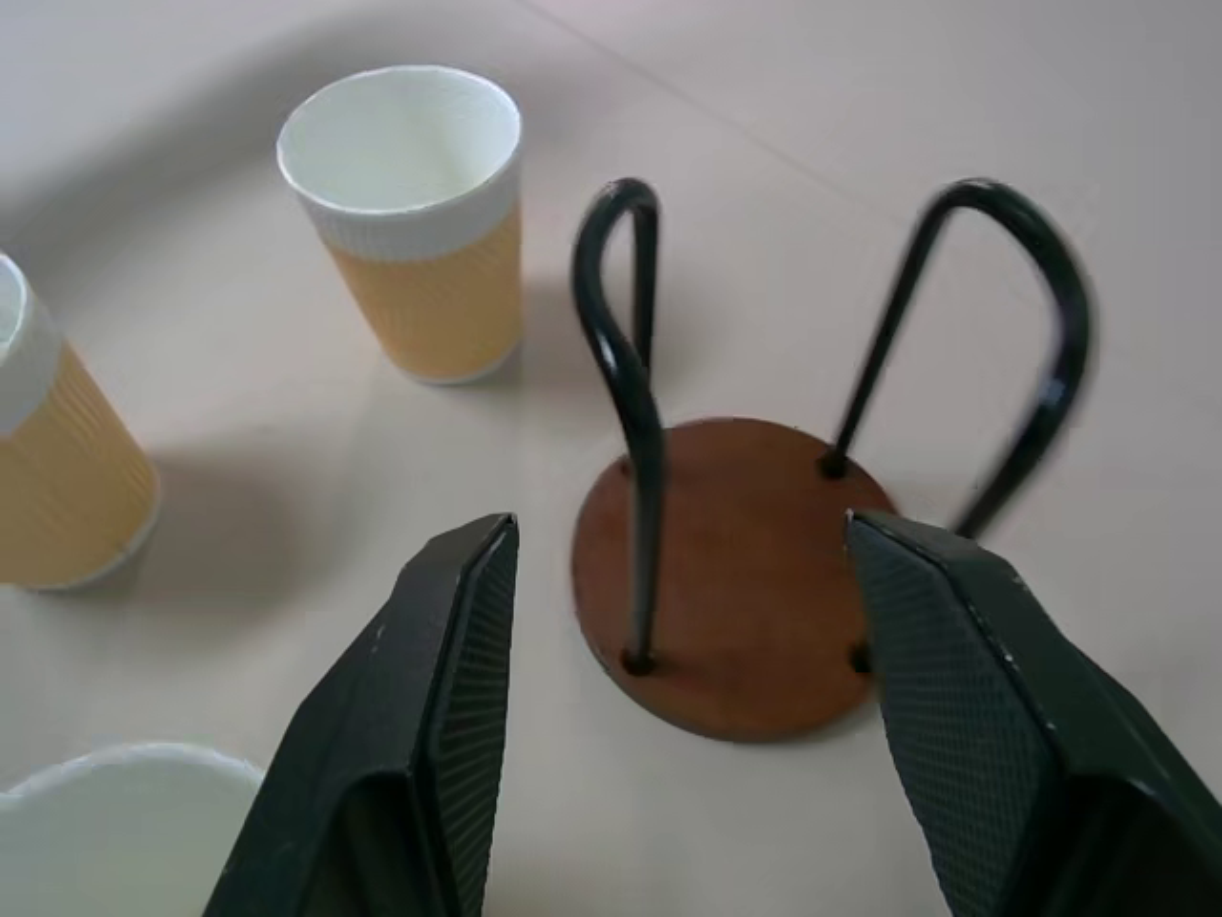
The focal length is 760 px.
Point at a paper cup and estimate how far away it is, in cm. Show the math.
Pixel: (401, 157)
Edges: (399, 67), (399, 363)
Apparent size = 363 - 67 = 296 px
True size ~ 9.9 cm
Depth = focal length * true size / apparent size = 760 * 9.9 / 296 = 25.4 cm
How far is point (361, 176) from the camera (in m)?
0.260
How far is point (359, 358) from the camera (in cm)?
28.7
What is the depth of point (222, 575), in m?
0.239
